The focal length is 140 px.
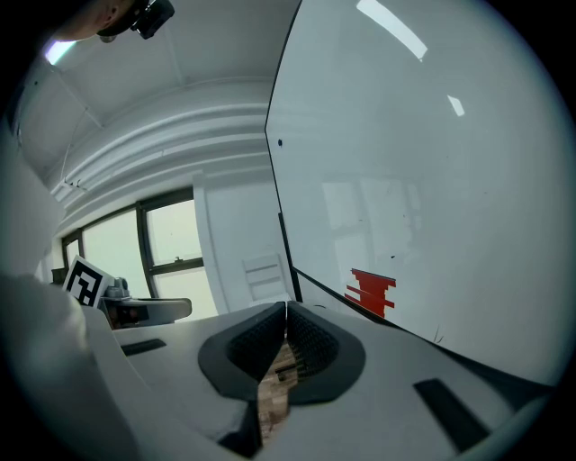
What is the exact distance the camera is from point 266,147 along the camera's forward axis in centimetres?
136.9

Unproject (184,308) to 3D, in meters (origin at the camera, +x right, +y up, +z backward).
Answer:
(-0.151, -0.113, -0.157)

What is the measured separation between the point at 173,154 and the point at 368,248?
174.9 cm

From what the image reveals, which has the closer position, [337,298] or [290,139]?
[337,298]

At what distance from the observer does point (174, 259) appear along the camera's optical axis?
4.448ft

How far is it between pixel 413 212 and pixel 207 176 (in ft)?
5.124

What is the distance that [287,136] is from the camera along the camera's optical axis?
0.463 meters

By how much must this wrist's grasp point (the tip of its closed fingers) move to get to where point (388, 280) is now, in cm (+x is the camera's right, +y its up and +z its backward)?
(17.2, -2.6, -8.0)

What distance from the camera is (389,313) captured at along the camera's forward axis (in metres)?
0.185

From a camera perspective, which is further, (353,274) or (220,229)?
(220,229)

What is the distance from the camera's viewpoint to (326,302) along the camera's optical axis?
45.01 inches

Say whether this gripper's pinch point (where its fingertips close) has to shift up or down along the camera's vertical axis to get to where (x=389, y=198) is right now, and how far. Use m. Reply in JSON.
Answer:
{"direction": "up", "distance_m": 0.101}

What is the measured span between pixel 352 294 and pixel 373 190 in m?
0.234

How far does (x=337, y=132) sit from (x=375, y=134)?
97 mm

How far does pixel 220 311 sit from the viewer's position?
117.1 centimetres

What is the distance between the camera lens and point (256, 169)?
135.0 centimetres

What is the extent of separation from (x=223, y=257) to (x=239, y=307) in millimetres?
523

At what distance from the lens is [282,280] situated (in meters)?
1.324

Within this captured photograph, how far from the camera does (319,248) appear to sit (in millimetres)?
411

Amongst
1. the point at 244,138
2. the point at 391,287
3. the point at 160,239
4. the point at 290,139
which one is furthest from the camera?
the point at 160,239

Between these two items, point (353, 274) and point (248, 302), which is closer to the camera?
point (353, 274)

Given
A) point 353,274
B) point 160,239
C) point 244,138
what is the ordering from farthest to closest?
point 160,239 → point 244,138 → point 353,274

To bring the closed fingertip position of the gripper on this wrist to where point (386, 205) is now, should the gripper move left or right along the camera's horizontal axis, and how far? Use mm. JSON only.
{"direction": "right", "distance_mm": 152}

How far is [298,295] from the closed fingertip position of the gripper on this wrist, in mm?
756

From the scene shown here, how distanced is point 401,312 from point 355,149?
283 millimetres

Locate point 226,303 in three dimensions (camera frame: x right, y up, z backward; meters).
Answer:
(-0.604, -0.711, -1.192)

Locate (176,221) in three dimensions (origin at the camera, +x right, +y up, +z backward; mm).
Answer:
(-1334, 132, -1379)
